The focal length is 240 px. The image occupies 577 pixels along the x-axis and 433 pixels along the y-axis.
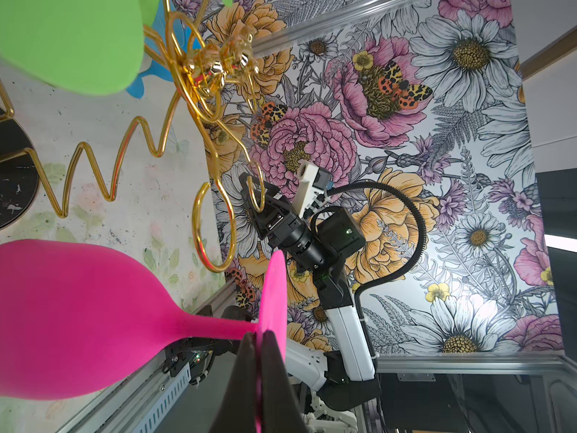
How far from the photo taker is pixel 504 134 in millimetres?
759

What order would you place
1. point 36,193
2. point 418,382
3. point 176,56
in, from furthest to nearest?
point 418,382 > point 36,193 > point 176,56

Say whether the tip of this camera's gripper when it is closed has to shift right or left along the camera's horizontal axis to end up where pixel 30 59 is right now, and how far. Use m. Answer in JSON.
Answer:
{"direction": "left", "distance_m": 0.045}

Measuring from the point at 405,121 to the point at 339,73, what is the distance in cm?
25.1

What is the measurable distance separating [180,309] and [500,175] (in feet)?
3.061

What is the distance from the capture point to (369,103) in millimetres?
798

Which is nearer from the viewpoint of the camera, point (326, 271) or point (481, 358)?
point (326, 271)

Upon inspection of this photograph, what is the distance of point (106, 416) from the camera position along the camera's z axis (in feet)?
1.139

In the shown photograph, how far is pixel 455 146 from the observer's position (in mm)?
776

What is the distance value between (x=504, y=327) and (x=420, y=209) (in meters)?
0.385

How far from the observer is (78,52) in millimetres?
59

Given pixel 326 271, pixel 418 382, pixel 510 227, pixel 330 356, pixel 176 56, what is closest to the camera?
pixel 176 56

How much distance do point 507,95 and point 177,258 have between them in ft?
3.234

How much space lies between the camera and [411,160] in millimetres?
794

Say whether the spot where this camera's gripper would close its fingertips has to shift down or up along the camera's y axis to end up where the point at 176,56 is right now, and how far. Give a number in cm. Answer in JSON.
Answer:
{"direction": "up", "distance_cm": 14.5}

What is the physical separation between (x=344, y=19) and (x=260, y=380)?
37.63 inches

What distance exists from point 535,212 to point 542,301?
23.2 centimetres

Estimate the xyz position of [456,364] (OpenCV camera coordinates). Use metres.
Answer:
(0.483, 0.402, 0.793)

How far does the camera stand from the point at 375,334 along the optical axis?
33.36 inches

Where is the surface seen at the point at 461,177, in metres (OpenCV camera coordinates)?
(0.498, -0.109, 0.781)

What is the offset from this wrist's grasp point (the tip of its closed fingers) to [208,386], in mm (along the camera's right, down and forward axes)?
(-201, 370, 539)

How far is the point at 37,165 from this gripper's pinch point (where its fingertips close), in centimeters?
36.8

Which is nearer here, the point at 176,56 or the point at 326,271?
the point at 176,56

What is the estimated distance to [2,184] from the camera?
23.6 cm

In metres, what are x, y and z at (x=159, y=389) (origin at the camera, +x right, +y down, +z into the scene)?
(-0.254, 0.316, 0.458)

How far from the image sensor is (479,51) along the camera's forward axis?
2.463 ft

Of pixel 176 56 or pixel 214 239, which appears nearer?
pixel 176 56
